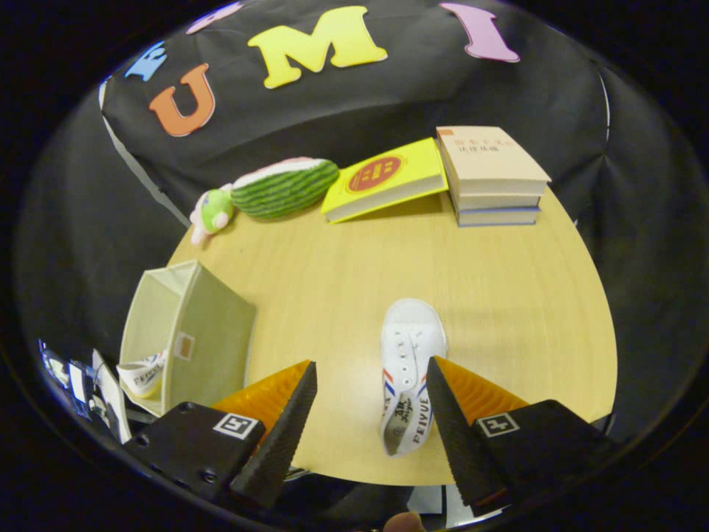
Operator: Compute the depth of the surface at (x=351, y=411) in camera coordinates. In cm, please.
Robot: Approximately 27.9 cm
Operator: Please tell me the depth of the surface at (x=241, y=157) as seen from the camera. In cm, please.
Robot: Approximately 73.4 cm
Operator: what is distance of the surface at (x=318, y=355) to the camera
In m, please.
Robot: Approximately 0.351 m
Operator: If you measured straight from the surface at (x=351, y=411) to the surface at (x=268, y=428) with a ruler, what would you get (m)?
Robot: Approximately 0.261 m
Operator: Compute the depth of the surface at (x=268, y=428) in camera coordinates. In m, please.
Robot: Approximately 0.072 m
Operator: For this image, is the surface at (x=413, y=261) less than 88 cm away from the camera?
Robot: Yes
